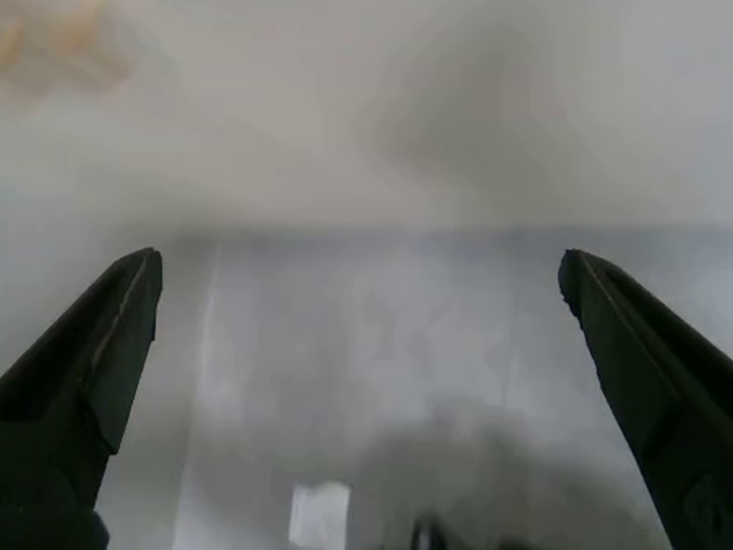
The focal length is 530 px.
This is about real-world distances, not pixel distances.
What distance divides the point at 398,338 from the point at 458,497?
0.235 m

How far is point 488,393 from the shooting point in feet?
2.428

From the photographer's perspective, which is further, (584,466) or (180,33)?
(584,466)

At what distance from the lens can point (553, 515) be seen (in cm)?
68.0

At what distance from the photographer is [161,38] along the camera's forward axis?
0.926 feet

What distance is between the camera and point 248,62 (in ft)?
0.990

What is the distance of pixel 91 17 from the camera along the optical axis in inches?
10.53

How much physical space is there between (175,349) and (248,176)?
0.507m

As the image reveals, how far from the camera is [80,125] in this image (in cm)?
42.9

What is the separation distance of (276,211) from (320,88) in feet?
1.111

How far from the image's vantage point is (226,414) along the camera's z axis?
3.163 feet

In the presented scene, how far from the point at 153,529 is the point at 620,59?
987 mm

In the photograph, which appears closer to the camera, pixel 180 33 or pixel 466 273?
pixel 180 33

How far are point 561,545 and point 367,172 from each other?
1.707ft

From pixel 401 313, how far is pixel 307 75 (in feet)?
1.779

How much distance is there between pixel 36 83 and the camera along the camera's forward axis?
0.353 meters

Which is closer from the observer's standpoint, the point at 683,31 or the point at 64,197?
the point at 683,31

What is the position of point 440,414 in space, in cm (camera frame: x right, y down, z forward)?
(10.3, 19.8, 76.8)

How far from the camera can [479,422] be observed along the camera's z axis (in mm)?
741

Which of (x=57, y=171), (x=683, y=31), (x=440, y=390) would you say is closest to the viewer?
(x=683, y=31)

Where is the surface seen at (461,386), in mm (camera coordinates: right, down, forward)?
(131, 156, 759)

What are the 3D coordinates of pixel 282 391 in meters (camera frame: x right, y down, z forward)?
(-0.145, 0.201, 0.913)

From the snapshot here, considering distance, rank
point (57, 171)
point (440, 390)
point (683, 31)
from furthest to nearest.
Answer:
point (440, 390) → point (57, 171) → point (683, 31)
